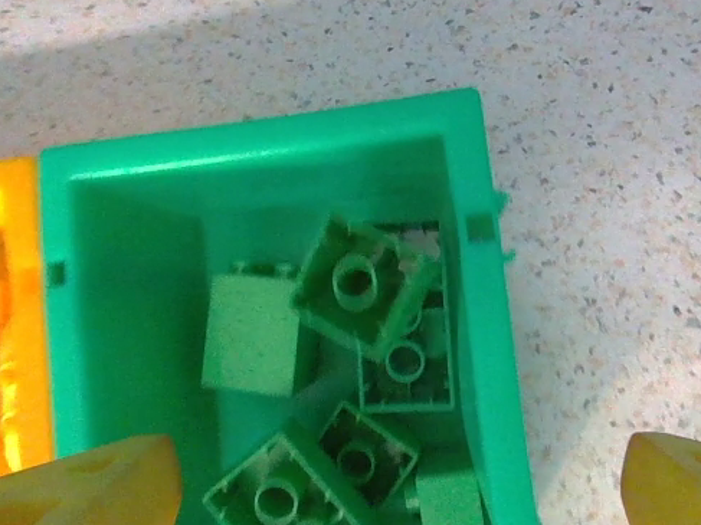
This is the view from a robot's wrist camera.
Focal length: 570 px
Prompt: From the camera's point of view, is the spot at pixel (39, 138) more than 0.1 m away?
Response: yes

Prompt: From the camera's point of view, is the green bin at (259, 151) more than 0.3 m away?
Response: no

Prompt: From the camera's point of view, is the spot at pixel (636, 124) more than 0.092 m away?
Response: yes

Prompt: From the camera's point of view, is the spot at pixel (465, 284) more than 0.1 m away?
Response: yes

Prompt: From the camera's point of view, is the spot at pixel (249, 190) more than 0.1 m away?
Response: yes

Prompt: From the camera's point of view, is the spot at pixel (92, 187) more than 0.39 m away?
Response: no

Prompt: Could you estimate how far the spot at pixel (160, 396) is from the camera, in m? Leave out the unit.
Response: 0.187

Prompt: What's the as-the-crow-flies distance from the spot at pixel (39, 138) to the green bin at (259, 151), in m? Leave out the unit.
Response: 0.155

